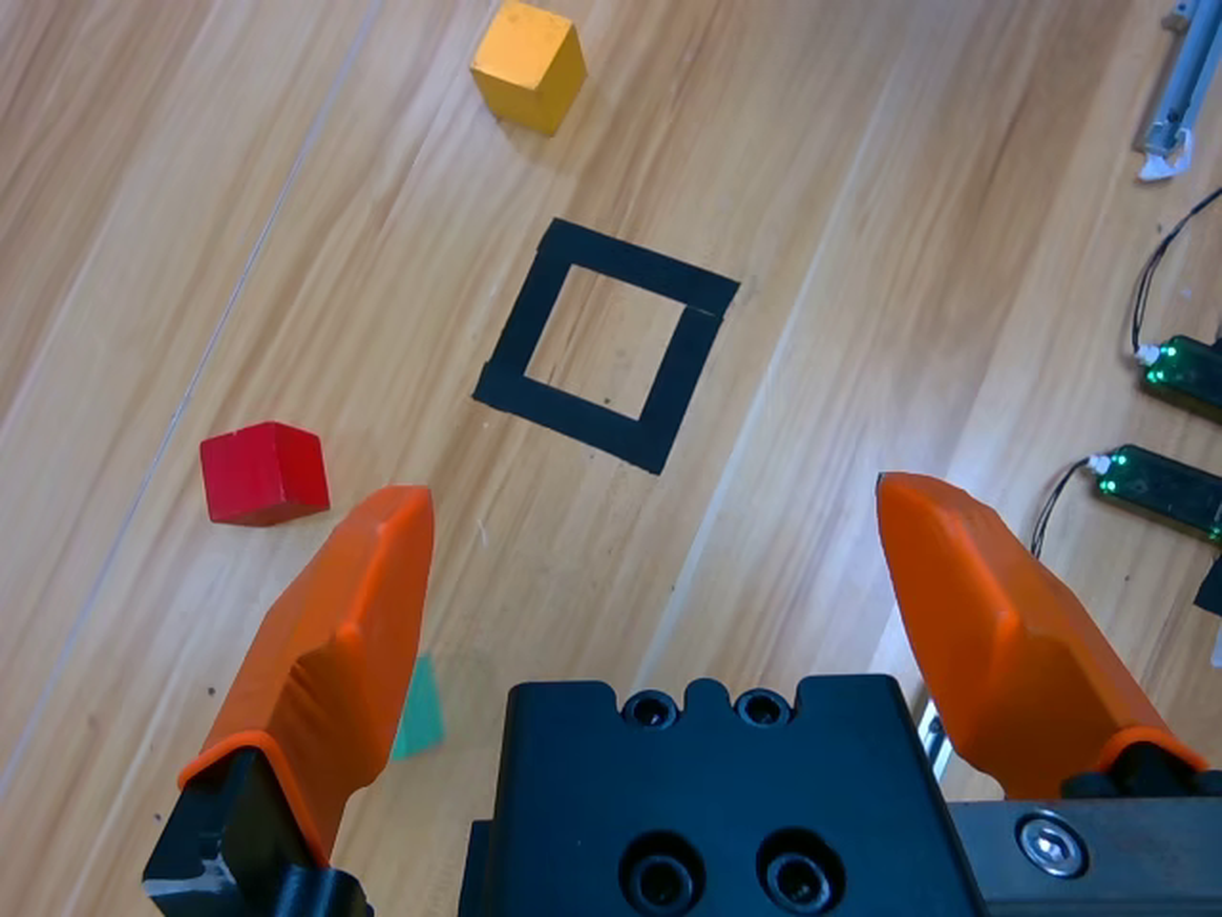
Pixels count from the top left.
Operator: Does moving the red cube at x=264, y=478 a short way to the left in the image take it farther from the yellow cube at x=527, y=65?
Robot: Yes
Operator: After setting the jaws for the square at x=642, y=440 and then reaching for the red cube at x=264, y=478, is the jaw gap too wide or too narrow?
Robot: Too wide
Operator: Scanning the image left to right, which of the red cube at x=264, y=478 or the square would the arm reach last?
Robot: The square
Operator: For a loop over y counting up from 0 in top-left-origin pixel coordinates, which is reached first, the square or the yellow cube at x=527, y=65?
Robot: The yellow cube
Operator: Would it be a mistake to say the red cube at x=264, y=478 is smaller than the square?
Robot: No
